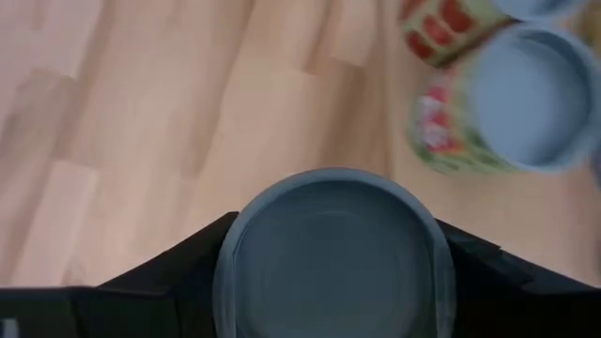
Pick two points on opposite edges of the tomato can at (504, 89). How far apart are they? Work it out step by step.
Actual size ≈ 6.0 cm
Edge pixels: (504, 30), (504, 171)
Size in the image = 171 - 30 = 141 px
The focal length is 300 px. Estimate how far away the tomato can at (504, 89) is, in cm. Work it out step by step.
Distance from the camera = focal length × actual size / size in the image = 300 × 6.0 / 141 = 12.8 cm
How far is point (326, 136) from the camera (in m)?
0.33
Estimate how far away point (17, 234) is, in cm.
28.6
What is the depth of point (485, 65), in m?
0.13
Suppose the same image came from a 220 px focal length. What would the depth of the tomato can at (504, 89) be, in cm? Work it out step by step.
Distance from the camera = focal length × actual size / size in the image = 220 × 6.0 / 141 = 9.4 cm
